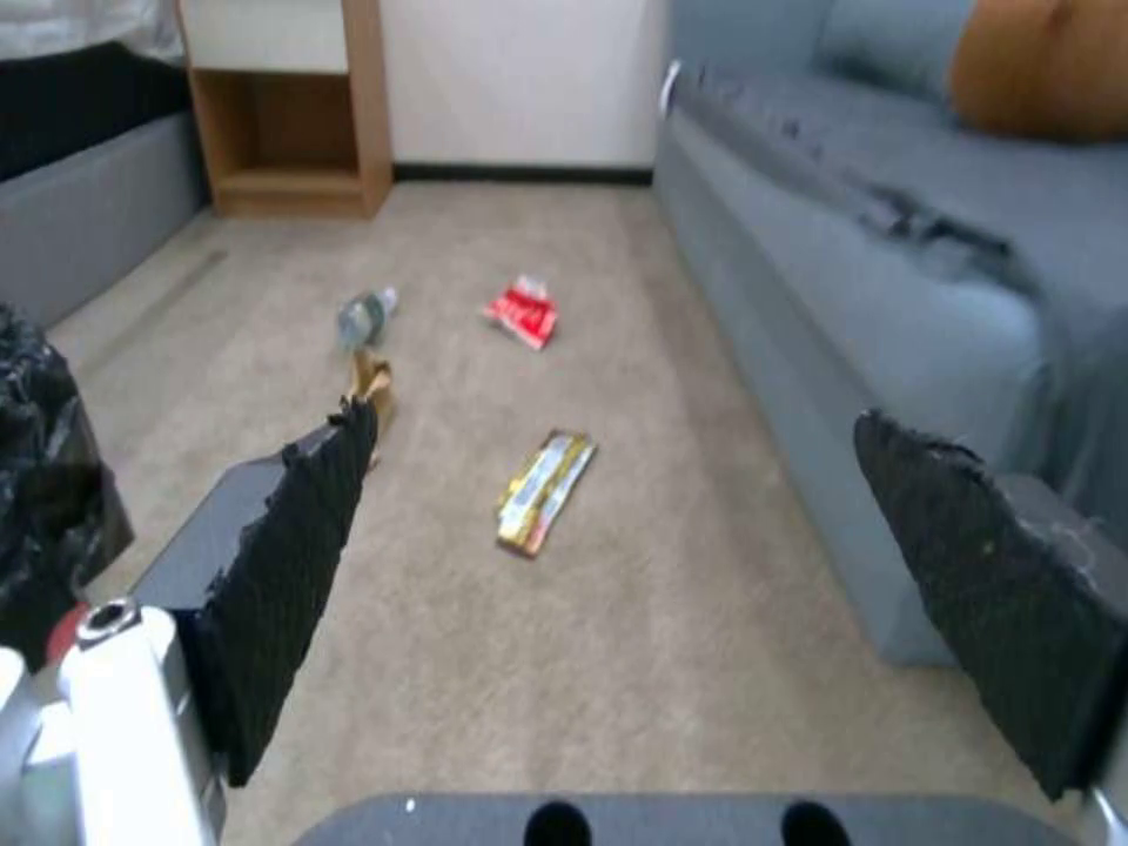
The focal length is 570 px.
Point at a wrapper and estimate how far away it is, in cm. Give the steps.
Position in the image: (545, 490)
Opposite edges: (517, 474), (566, 502)
Size in pixels = √((566 − 517)² + (502 − 474)²) = 56 px
True size ≈ 7.2 cm
Depth = focal length × true size ÷ size in pixels = 570 × 7.2 ÷ 56 = 73.3 cm
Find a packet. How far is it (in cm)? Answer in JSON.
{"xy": [523, 311], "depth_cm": 106.9}
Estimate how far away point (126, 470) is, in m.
0.74
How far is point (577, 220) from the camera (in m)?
1.56
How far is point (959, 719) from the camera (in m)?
0.53
